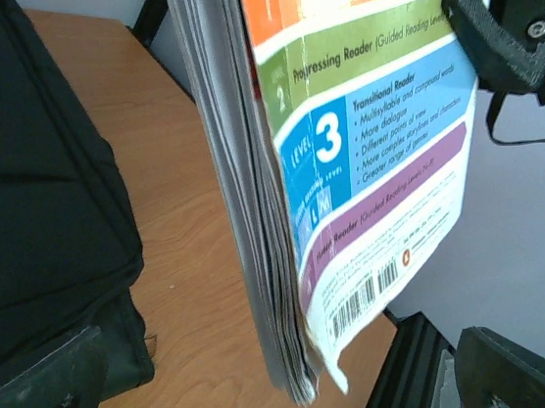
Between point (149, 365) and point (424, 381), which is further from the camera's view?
point (424, 381)

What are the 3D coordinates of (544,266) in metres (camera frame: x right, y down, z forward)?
(0.395, 0.091, 0.543)

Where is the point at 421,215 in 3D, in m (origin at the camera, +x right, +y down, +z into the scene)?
(0.068, 0.005, 0.173)

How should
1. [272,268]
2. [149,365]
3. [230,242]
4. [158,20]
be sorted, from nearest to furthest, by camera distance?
[272,268], [149,365], [230,242], [158,20]

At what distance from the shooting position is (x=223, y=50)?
0.081 metres

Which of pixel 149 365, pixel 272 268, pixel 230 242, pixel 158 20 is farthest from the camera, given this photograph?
pixel 158 20

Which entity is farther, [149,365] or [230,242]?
[230,242]

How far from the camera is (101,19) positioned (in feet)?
2.178

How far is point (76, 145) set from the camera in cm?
35.5

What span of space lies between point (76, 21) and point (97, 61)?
10.0 cm

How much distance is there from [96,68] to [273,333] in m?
0.569

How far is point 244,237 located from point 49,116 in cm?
32.8

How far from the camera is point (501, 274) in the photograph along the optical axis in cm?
57.5

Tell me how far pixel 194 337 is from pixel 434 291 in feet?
1.428

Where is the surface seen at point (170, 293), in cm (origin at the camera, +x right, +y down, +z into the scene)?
(-10.5, 9.2, 39.2)

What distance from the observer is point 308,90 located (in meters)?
0.097

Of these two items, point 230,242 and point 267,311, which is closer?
point 267,311

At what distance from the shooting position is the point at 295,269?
0.109m

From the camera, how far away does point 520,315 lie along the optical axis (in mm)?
580

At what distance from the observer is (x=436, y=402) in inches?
20.65

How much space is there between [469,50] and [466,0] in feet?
0.091

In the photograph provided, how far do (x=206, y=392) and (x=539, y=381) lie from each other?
33.4 cm

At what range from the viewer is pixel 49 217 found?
28.0 centimetres
